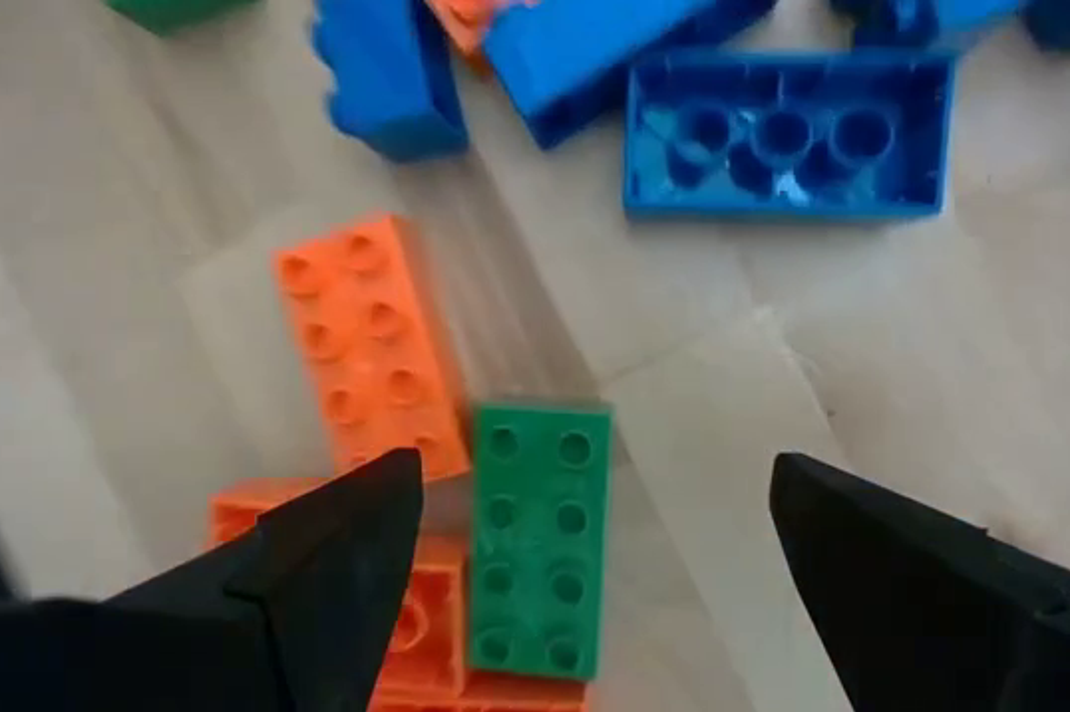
the green block at (539, 537) grasp width: 3.1 centimetres
3D dist the upturned blue block at (786, 130) to the orange block at (372, 349): 10.2 centimetres
the green block at (539, 537) overall length: 6.4 centimetres
